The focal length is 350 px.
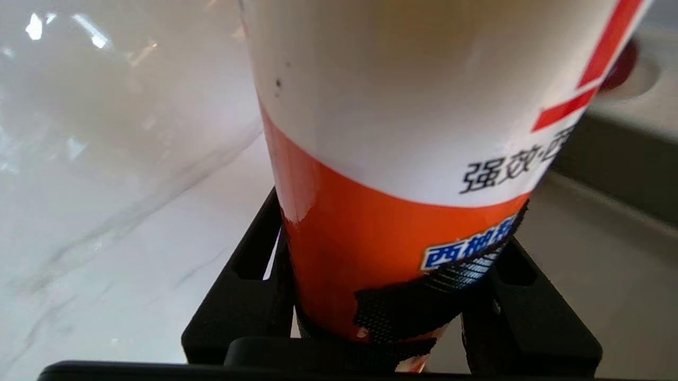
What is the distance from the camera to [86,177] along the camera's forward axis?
36.9 cm

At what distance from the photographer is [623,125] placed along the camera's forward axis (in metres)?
0.535

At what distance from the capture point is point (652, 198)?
1.960ft

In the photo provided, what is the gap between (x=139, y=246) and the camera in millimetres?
441

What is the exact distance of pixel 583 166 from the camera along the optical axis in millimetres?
673

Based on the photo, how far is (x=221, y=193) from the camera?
0.465m

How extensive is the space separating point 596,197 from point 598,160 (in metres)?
0.098

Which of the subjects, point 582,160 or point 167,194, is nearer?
point 167,194

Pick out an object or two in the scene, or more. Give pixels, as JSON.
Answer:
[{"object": "detergent bottle", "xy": [402, 159]}]

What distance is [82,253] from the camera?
40.7cm

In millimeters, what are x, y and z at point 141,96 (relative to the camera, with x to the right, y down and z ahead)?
(-208, -103, 357)

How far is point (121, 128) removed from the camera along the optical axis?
363 millimetres

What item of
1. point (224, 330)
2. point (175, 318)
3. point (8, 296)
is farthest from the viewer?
point (175, 318)

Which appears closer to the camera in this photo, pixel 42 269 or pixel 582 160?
pixel 42 269

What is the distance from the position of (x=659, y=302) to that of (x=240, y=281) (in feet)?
2.427

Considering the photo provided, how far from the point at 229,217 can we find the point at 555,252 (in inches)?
24.21

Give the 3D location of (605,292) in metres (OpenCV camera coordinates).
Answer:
(0.467, 0.173, 0.603)

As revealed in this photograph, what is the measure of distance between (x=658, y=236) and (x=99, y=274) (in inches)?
34.86
